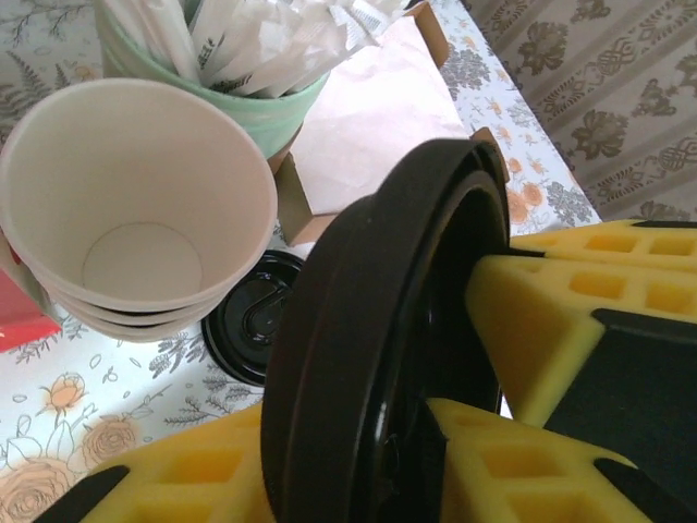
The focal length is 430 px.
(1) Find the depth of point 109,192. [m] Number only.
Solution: 0.201
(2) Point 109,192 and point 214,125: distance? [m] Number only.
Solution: 0.071
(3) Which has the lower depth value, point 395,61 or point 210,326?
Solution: point 210,326
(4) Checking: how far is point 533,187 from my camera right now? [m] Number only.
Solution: 0.496
